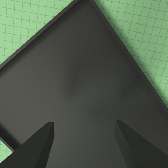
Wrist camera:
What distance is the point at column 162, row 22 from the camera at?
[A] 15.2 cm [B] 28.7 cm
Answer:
A
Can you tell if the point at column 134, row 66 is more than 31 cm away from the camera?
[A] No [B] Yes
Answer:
A
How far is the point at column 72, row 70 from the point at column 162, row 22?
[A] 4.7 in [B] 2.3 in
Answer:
A
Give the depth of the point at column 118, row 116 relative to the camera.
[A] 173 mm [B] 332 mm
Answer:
A
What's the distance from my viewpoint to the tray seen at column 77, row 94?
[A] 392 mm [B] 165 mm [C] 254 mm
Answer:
B
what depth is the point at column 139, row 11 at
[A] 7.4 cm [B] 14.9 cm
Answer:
B
